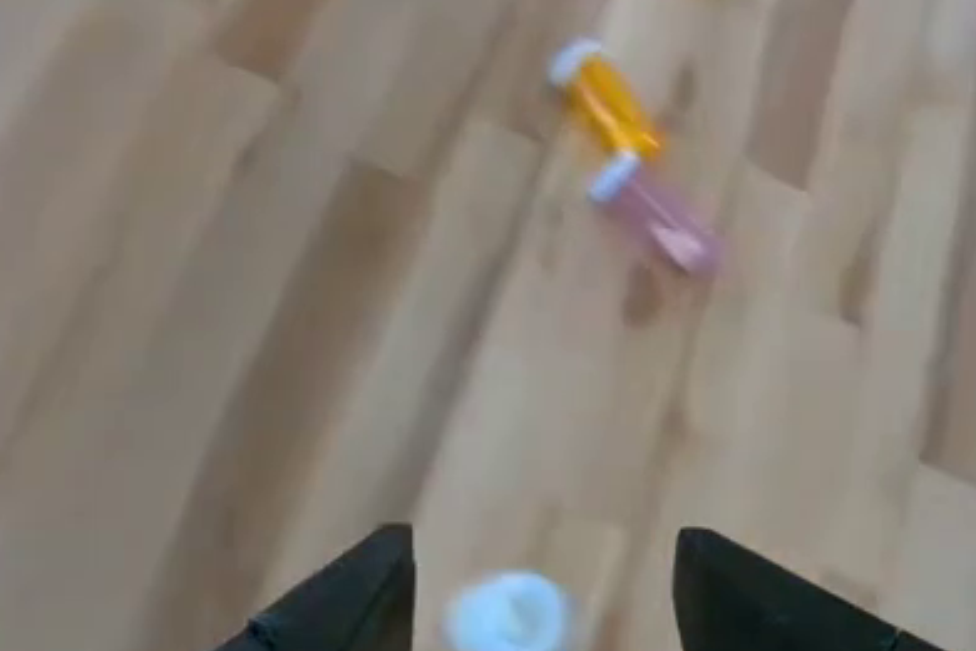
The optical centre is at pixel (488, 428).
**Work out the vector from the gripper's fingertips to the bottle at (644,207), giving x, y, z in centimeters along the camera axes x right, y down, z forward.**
(6.7, -12.7, 28.5)

